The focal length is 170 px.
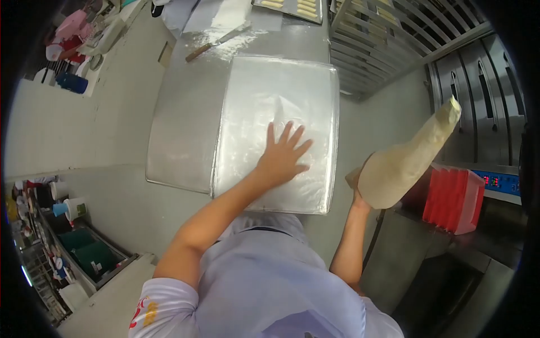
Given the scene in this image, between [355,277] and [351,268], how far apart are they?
3.0 cm

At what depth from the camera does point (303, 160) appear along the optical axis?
467 millimetres

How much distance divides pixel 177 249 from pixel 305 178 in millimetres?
364

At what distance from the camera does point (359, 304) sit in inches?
7.55

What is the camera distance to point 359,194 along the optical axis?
1.274 ft

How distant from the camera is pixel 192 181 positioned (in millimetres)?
624

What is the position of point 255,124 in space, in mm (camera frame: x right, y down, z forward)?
(-37, -128, 459)

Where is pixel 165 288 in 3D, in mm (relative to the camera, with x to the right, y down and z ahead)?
(-151, 170, 175)

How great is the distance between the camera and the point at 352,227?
1.291 feet

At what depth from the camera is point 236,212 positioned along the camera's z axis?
1.210 feet

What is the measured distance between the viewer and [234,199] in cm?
36.1

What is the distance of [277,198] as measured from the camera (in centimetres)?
48.0

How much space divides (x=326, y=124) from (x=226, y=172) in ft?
1.016

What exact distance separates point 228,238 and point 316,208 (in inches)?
9.94

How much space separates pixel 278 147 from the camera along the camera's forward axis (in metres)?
0.434

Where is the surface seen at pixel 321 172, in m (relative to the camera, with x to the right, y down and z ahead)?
(0.146, 0.002, 0.471)
